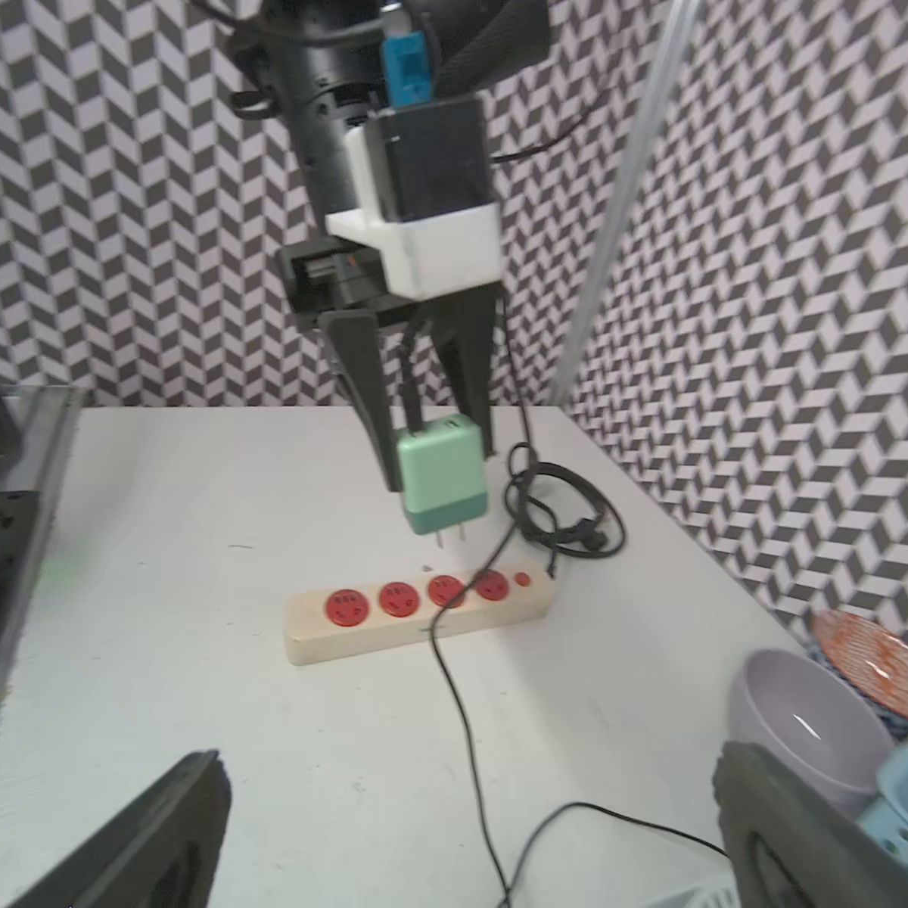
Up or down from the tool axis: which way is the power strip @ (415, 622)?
It's down.
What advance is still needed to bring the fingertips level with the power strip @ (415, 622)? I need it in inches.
About 10.6 inches along the axis.
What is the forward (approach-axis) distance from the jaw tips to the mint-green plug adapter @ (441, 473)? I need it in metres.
Still 0.120 metres.
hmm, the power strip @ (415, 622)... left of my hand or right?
Left for the power strip @ (415, 622).
